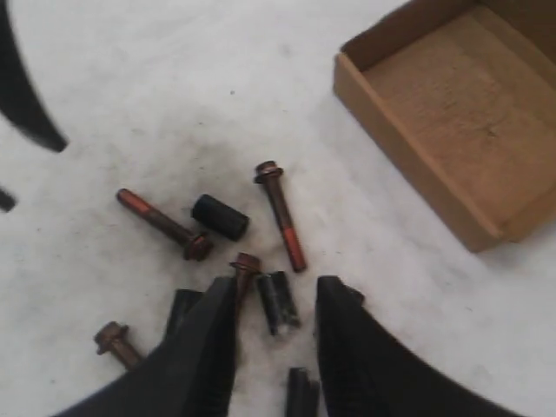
measured depth of pixel <499, 108> (centimeters) ... 30
distance from camera to pixel <454, 295> (centimeters) ... 26
farther item, pixel <502, 115> vs pixel <316, 367> ... pixel <502, 115>
